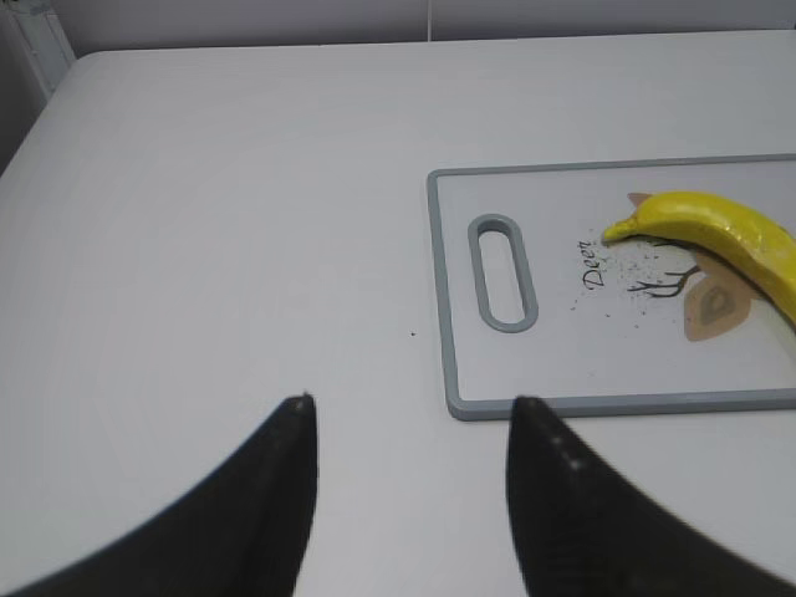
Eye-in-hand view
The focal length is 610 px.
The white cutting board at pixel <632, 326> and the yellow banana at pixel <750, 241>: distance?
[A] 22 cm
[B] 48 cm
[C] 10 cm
C
